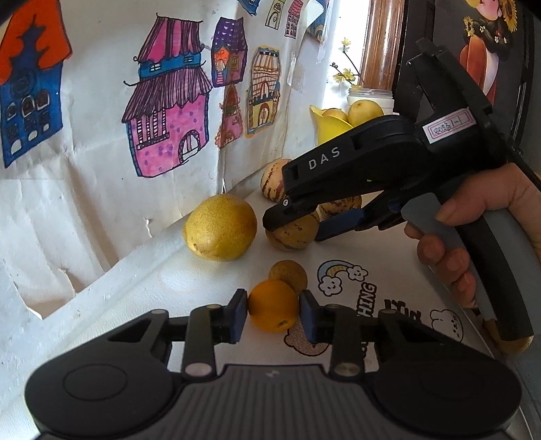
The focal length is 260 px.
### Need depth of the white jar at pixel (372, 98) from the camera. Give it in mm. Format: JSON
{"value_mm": 346}

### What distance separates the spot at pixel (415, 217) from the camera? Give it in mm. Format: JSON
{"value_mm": 143}

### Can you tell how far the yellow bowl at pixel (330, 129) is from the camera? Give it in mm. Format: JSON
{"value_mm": 382}

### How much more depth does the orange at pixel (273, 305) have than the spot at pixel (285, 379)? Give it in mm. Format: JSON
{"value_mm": 80}

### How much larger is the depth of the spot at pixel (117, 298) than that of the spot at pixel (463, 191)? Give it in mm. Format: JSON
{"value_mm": 45}

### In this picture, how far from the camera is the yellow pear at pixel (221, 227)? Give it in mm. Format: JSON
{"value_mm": 183}

